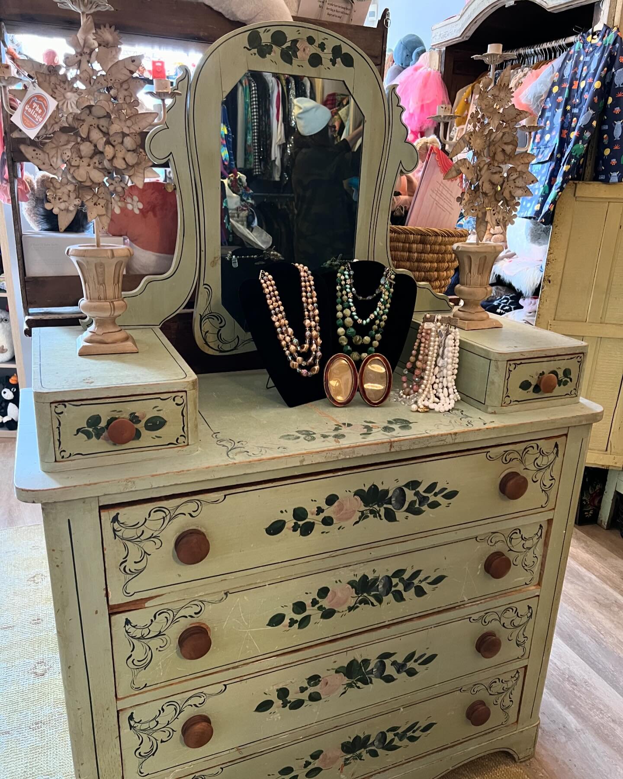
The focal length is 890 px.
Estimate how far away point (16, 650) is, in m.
2.26
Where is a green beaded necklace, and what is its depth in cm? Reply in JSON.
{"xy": [354, 318], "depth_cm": 174.1}
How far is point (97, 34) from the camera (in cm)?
146.3
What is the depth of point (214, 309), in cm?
178.7
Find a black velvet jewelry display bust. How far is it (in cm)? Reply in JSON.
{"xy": [296, 320], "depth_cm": 169.1}
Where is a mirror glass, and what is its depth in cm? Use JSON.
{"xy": [287, 177], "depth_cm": 178.6}
